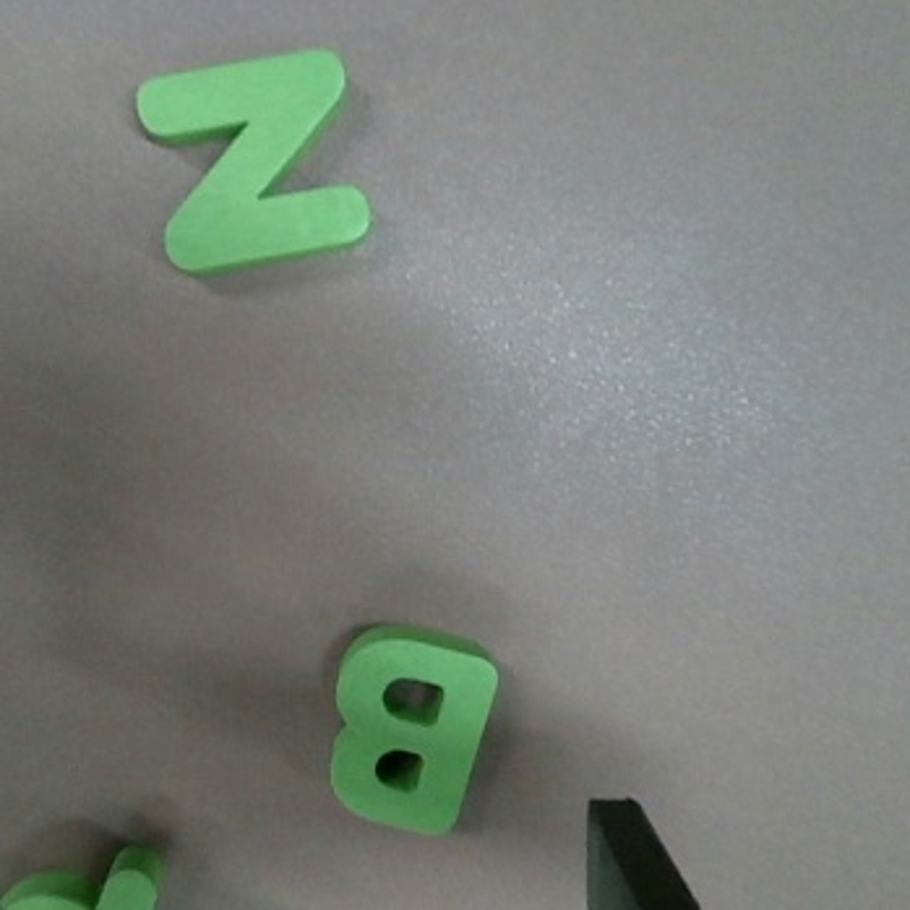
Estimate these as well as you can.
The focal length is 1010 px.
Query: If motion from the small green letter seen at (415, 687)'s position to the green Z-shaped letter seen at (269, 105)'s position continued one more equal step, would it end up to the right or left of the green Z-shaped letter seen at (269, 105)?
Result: left
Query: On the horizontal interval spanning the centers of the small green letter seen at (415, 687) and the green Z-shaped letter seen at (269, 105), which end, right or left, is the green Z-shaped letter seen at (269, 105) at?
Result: left
